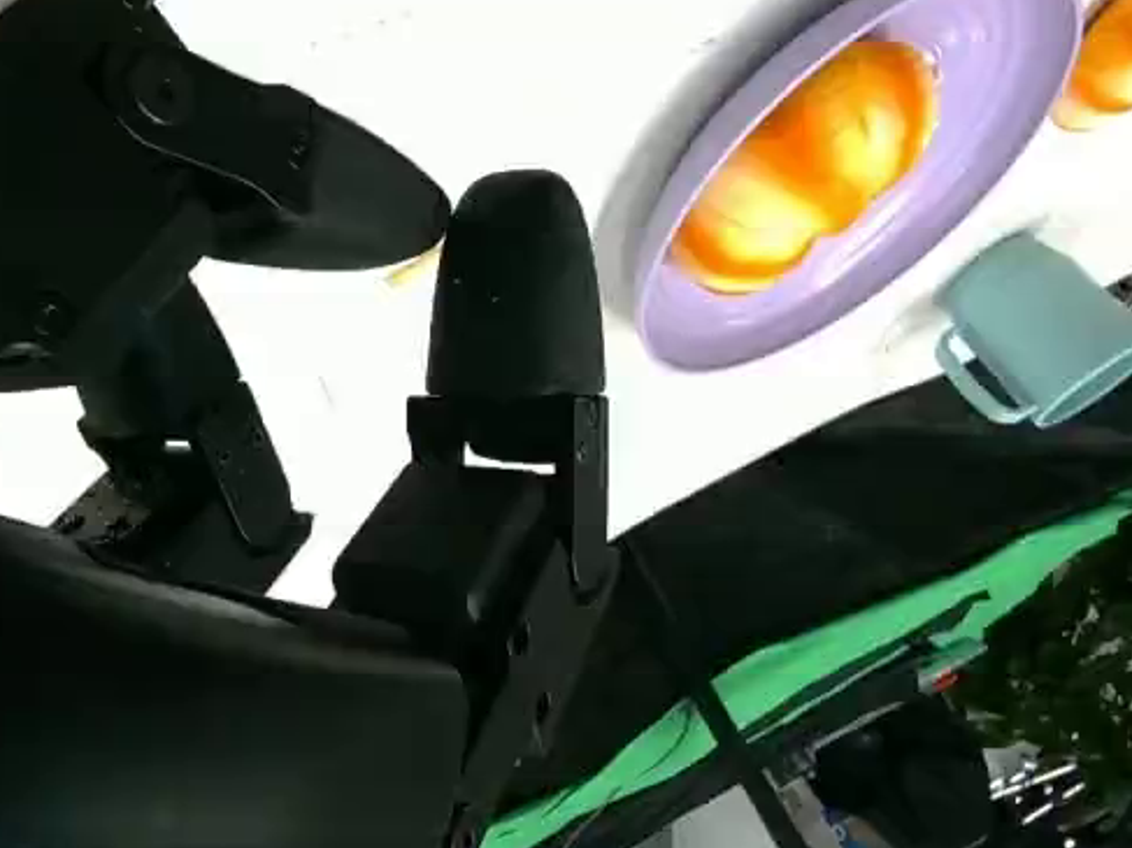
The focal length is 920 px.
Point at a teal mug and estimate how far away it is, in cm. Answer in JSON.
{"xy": [1044, 338], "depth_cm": 50.5}
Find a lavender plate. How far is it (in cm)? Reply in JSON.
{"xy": [1009, 38], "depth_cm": 34.4}
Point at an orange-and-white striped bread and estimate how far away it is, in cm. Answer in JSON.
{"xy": [810, 159], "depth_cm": 30.3}
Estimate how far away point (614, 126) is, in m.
0.29
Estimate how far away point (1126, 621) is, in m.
3.15
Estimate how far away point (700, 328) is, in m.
0.40
